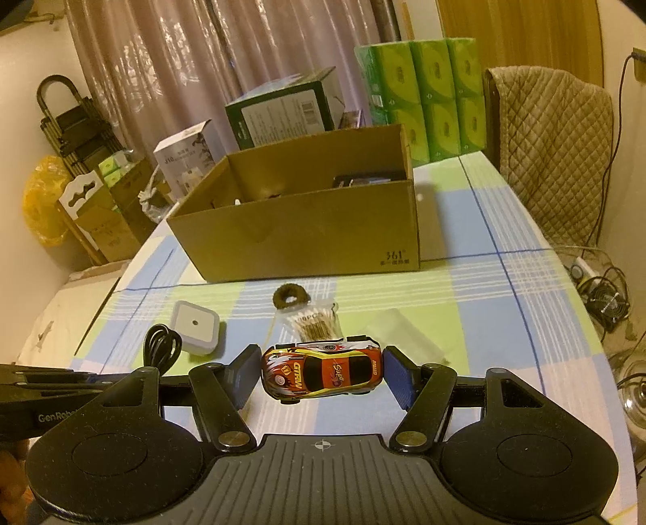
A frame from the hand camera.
Checking the point at [413, 145] against the point at [193, 100], the one with less depth is the point at [413, 145].
The z-distance from the camera to the point at [110, 259] is 1235 mm.
Of the two, the point at [418, 130] and the point at [469, 414], the one nearest the camera is the point at [469, 414].
The point at [151, 194] lies at roughly 1149 mm from the camera.
Looking through the camera, the point at [169, 181] is about 646 mm away.
The estimated distance from the point at [418, 130] to the point at [151, 194] is 1134 mm.
